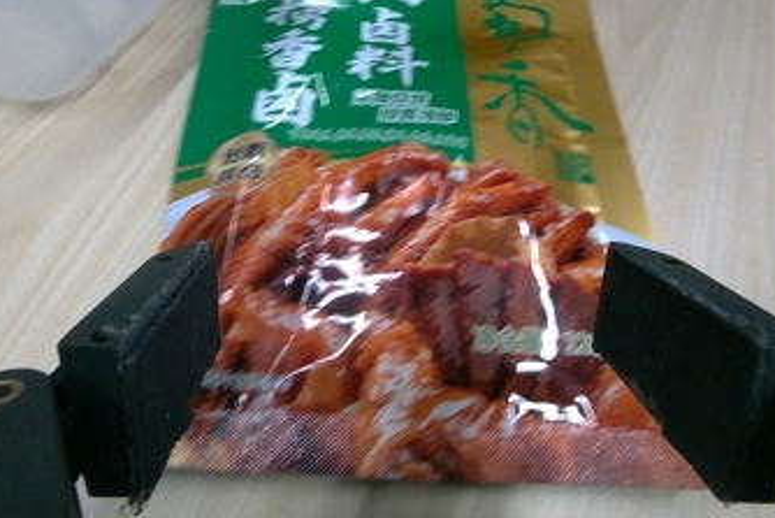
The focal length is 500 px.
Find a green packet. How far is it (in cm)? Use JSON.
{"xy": [407, 191], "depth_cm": 16.1}
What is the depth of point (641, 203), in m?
0.168
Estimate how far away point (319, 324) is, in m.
0.142
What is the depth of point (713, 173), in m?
0.183
